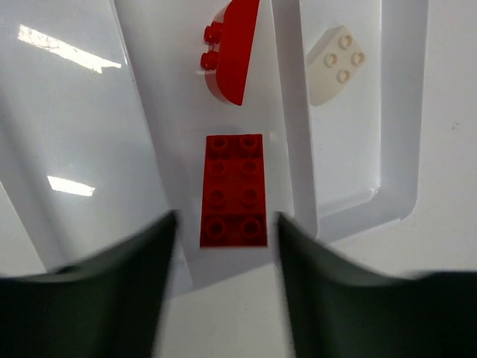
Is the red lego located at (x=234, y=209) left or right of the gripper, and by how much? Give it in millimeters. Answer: right by 4
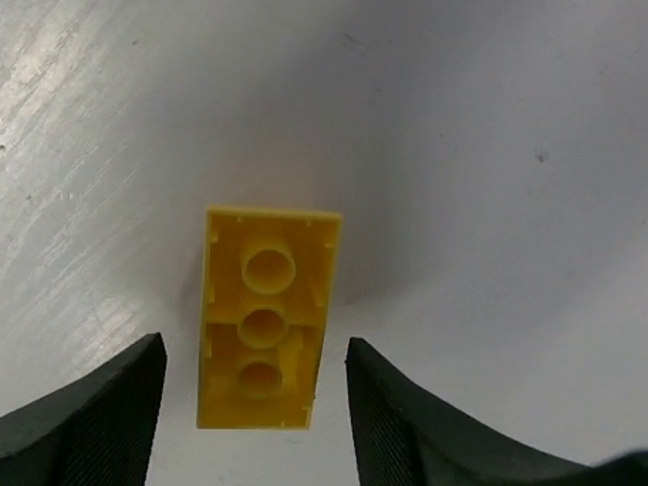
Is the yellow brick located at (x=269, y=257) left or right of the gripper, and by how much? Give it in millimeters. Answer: right by 4
